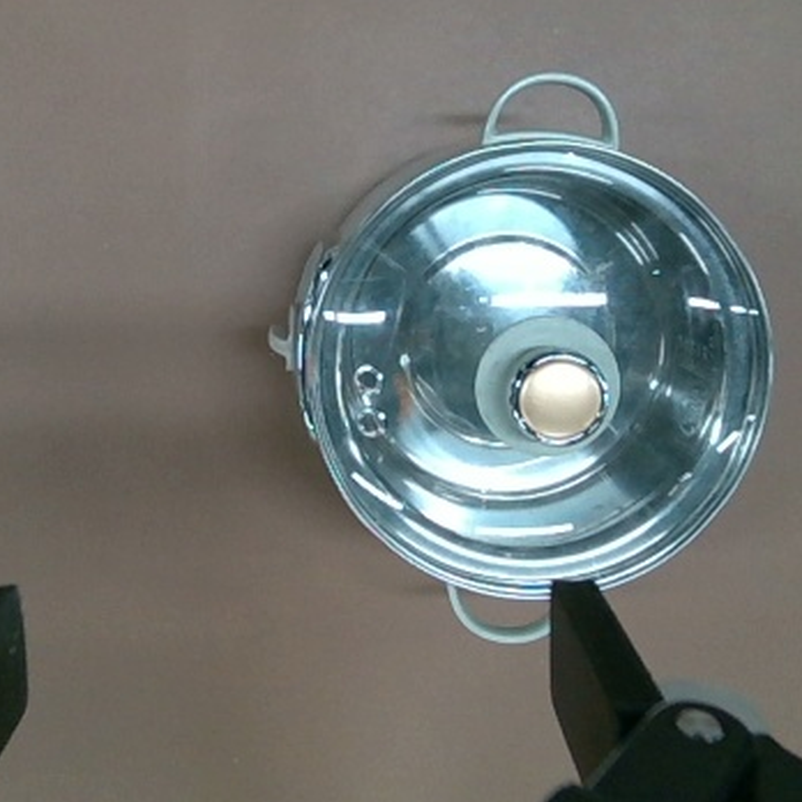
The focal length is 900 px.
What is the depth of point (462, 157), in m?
0.458
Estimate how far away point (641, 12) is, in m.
0.571
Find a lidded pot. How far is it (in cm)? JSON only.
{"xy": [540, 372], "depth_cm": 40.2}
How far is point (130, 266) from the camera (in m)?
0.592
